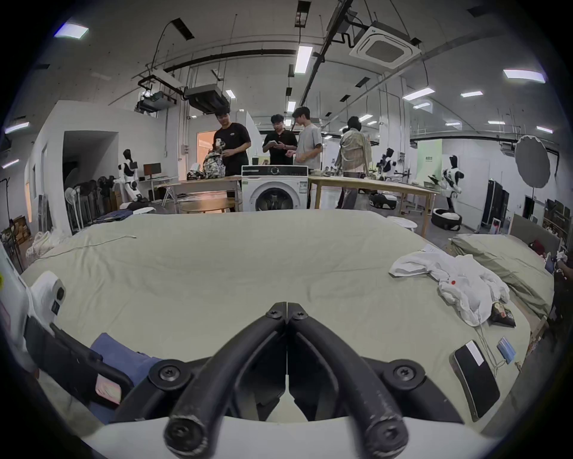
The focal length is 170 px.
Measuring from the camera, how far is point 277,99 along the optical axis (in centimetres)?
691.1

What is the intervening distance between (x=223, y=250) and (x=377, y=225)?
0.71 metres

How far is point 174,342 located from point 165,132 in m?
6.97

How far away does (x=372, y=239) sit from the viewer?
2.005 feet

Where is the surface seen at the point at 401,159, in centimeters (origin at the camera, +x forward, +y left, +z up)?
(510.6, -434.6, 264.7)

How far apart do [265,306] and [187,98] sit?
650.1 centimetres

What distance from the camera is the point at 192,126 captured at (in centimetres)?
510.6

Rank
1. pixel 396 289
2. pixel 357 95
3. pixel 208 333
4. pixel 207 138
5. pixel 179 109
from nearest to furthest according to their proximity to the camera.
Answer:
pixel 208 333 < pixel 396 289 < pixel 179 109 < pixel 207 138 < pixel 357 95

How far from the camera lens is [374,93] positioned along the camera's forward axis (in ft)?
15.97

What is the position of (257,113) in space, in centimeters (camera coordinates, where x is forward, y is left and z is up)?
(733.4, 151.0, 596.0)

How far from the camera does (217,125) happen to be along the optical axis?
207.37 inches

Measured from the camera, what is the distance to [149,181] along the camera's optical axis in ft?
13.53

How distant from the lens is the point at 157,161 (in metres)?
4.54

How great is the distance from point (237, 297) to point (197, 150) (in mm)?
6939

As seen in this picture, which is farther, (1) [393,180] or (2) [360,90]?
(2) [360,90]

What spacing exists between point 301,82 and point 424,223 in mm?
8035

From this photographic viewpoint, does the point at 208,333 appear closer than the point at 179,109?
Yes

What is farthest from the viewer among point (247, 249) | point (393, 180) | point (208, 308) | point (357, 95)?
point (357, 95)

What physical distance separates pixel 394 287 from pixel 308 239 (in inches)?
13.29

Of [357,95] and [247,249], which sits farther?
[357,95]

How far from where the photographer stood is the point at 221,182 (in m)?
1.50

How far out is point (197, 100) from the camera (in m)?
3.82

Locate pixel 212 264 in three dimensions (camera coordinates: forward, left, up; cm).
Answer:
(43.7, 20.6, -9.7)
